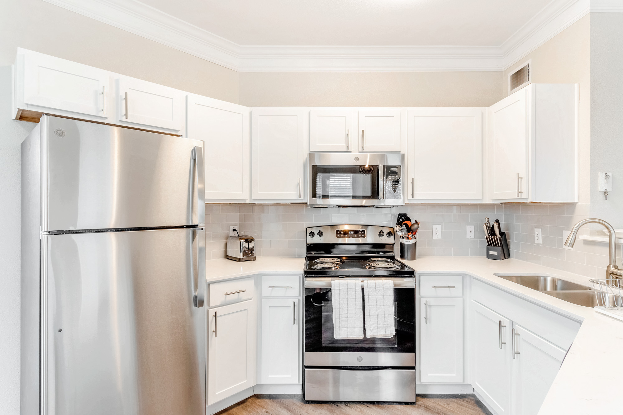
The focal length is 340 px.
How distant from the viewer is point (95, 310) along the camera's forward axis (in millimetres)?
1463

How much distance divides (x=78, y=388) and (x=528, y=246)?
9.53ft

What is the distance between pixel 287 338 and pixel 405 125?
71.4 inches

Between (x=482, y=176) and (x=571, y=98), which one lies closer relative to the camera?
(x=571, y=98)

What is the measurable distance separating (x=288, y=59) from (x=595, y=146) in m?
2.25

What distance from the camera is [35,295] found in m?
1.40

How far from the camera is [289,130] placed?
260cm

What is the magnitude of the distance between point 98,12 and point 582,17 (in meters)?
2.97

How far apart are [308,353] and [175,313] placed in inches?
38.9

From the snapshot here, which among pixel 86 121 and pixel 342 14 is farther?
pixel 342 14

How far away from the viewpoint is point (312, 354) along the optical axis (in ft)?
7.50

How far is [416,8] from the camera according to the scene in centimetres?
224

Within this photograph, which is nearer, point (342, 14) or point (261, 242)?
point (342, 14)

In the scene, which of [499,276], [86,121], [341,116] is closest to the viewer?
[86,121]

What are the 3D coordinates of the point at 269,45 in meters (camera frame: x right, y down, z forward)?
(-0.35, -1.35, 2.79)

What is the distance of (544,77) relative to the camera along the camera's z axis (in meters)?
2.37

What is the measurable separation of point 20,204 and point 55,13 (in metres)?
1.11

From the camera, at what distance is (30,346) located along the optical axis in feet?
4.75

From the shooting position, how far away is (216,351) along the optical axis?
2.14m

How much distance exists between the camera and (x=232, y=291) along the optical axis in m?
2.21

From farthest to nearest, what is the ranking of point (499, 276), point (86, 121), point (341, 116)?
point (341, 116)
point (499, 276)
point (86, 121)

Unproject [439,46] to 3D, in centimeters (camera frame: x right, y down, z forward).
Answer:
(106, -134, 280)

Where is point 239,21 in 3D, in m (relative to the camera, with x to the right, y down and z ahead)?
(-0.52, -1.34, 2.41)
